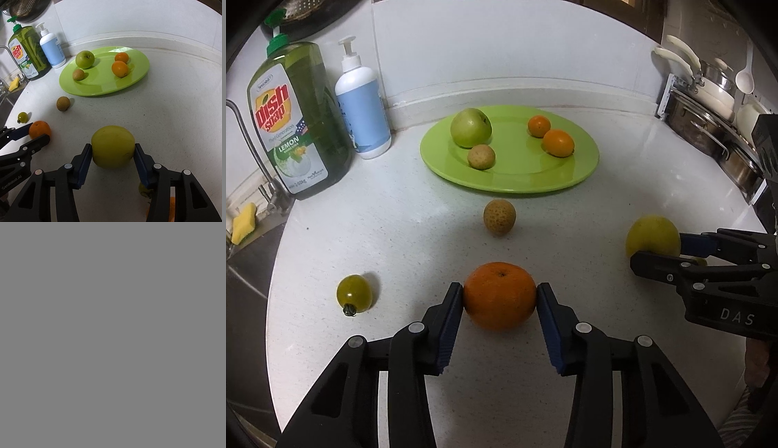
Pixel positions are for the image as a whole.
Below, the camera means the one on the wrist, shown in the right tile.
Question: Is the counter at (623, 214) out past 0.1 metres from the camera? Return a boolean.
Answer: True

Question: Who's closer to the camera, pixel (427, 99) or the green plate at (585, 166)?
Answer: The green plate at (585, 166)

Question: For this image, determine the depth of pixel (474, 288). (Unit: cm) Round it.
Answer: About 11 centimetres

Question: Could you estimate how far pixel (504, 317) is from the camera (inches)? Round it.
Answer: About 4 inches

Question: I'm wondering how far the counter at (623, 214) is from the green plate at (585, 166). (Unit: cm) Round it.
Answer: About 7 centimetres

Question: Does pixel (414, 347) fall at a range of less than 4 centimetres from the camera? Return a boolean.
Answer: False

